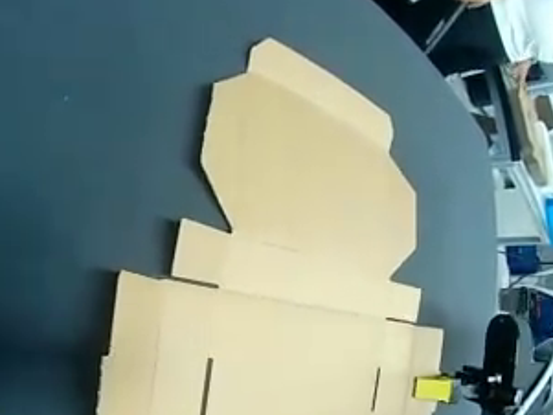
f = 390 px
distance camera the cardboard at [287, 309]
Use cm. 29
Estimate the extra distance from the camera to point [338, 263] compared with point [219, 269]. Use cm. 9
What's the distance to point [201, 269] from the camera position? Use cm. 25
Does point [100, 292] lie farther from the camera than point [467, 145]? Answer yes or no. No
